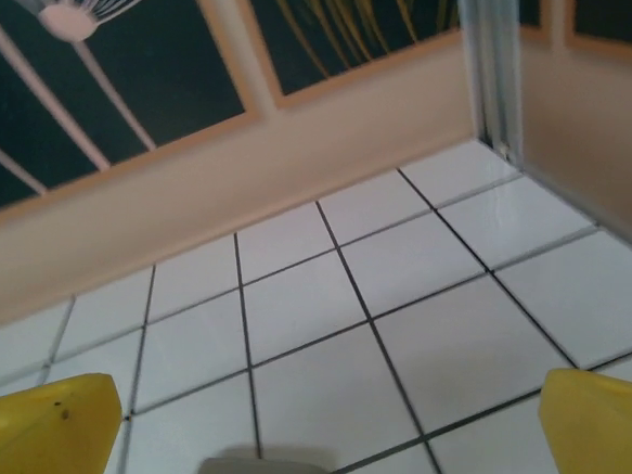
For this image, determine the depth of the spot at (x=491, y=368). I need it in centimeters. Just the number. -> 27.0
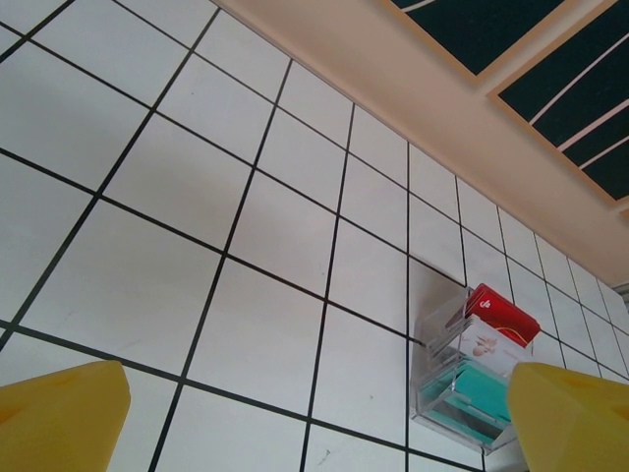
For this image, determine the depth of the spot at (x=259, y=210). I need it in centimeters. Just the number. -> 34.8
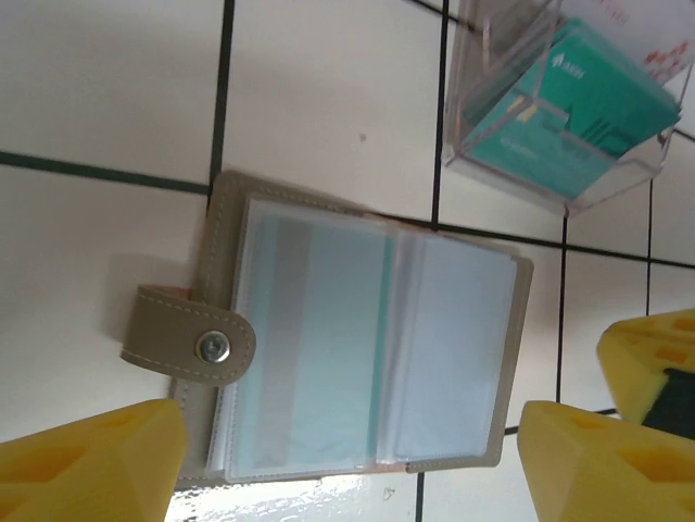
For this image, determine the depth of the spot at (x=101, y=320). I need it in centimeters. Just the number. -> 12.8
